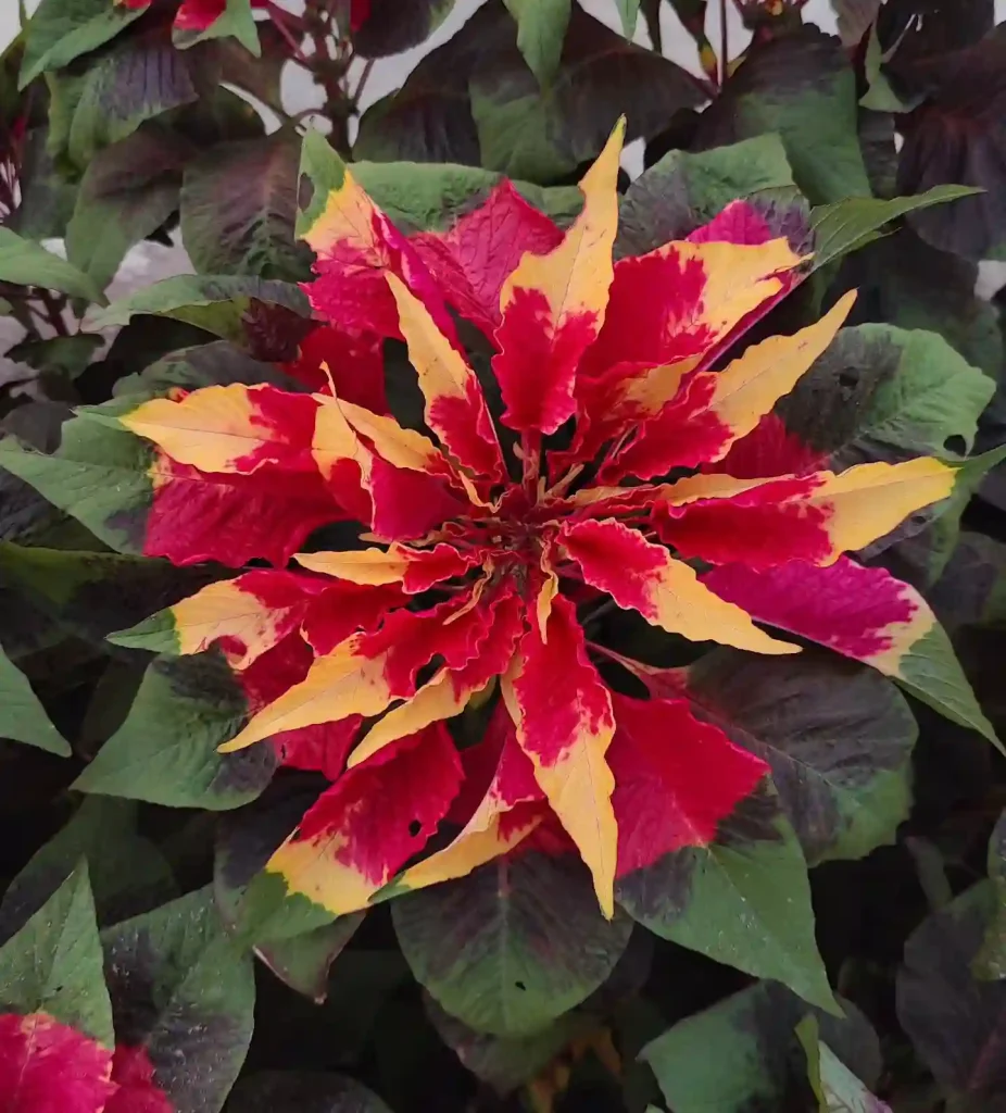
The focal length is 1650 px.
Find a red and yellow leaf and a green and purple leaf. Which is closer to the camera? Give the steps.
Red and yellow leaf: at (568, 738), depth ≈ 52.2 cm
Green and purple leaf: at (510, 941), depth ≈ 57.7 cm
Comparison: 52.2 < 57.7
Closer to the camera: red and yellow leaf
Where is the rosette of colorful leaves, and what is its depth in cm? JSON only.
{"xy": [522, 536], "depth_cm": 57.4}
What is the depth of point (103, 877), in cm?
65.2
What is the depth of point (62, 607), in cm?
61.9
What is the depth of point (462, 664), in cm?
53.1
